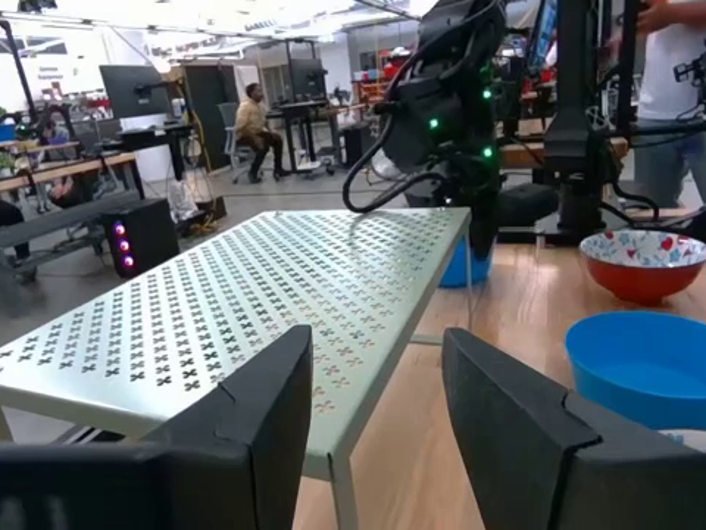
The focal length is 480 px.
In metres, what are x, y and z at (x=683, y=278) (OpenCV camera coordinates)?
(0.344, 0.015, 0.499)

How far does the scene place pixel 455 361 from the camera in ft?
0.32

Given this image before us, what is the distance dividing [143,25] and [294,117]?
1.46 m

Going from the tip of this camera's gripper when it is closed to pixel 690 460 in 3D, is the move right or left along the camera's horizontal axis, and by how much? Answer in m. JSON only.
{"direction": "right", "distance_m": 0.023}

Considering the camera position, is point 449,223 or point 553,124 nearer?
point 449,223

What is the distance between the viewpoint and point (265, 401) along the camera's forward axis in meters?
0.07

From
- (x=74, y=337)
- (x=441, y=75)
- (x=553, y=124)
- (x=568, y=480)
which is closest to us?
(x=568, y=480)

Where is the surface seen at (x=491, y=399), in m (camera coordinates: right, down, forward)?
(0.023, 0.023, 0.081)

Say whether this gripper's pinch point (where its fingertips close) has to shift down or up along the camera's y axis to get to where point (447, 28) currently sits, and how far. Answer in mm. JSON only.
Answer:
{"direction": "up", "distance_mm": 239}

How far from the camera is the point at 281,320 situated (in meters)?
0.26

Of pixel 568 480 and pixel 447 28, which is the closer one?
pixel 568 480

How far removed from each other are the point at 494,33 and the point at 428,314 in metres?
0.28

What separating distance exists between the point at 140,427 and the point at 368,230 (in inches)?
9.61

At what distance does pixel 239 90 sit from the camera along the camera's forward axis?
439.2 cm

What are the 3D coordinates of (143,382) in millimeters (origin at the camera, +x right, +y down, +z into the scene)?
(-95, 53, 212)

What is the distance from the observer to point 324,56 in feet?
14.08

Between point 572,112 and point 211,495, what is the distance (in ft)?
2.27

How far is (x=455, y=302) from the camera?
53.7 cm

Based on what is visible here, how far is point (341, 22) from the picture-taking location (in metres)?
4.14

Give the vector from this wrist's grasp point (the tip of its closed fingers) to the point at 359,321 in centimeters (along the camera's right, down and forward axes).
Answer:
(-0.4, 0.9, 13.9)

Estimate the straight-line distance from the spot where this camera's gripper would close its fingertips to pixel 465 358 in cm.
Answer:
2.2

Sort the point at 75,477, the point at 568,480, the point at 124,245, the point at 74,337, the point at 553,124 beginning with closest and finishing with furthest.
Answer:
the point at 75,477
the point at 568,480
the point at 74,337
the point at 553,124
the point at 124,245

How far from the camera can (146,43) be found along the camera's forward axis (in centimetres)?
402.5

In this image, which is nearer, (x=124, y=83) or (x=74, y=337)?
(x=74, y=337)

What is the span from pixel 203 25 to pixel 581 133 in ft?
14.36

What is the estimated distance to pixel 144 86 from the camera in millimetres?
3447

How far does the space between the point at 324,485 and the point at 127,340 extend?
0.16m
